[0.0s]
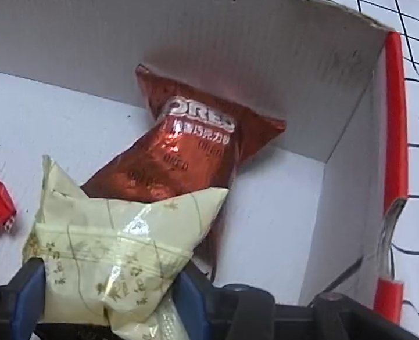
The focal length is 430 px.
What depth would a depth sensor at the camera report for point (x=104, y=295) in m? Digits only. 0.122
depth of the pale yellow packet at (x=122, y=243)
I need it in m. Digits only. 0.129
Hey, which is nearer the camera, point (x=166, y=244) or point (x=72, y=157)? point (x=166, y=244)
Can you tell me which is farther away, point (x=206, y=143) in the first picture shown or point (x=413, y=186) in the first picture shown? point (x=413, y=186) in the first picture shown
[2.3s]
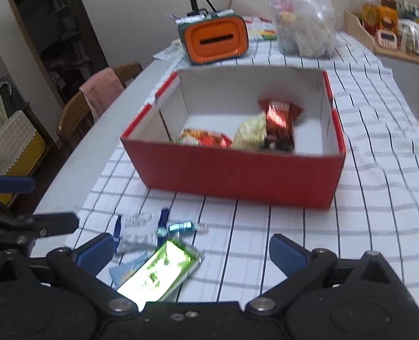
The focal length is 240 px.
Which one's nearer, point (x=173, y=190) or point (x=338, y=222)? point (x=338, y=222)
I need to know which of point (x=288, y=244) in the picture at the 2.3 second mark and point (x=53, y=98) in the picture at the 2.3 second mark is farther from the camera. point (x=53, y=98) in the picture at the 2.3 second mark
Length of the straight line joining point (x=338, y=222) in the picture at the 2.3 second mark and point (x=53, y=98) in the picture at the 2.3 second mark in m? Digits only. 2.375
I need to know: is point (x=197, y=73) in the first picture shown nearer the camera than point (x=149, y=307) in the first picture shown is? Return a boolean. false
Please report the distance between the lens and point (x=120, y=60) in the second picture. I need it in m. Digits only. 1.189
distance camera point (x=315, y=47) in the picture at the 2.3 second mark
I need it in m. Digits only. 0.579
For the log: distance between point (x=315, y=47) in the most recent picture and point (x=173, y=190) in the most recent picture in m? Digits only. 0.574
